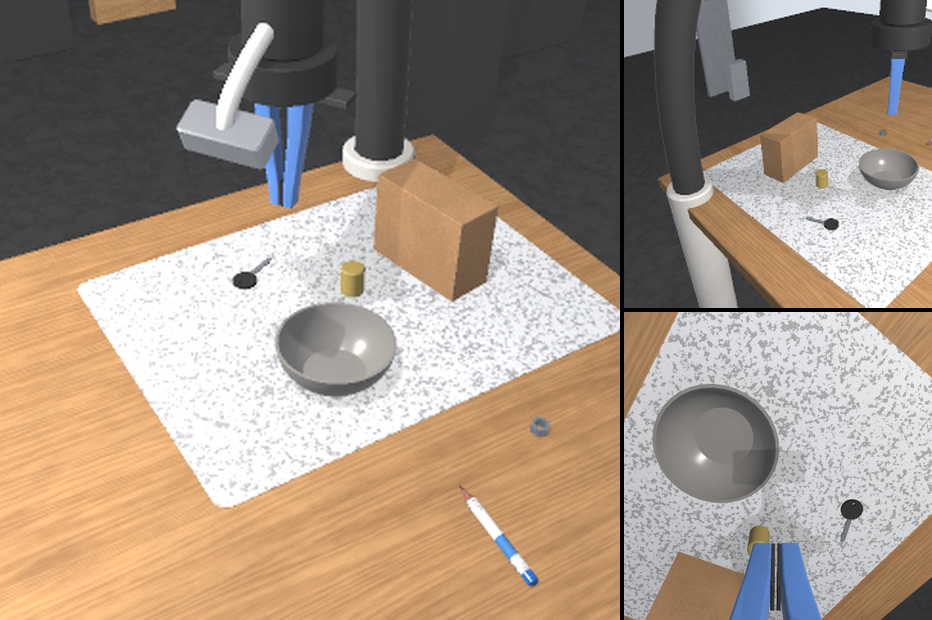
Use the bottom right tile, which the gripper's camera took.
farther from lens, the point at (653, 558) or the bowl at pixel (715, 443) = The point at (653, 558).
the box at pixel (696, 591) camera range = 0.30 meters.
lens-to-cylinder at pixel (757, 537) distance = 0.30 meters.
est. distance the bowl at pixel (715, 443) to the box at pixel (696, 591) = 0.16 meters.
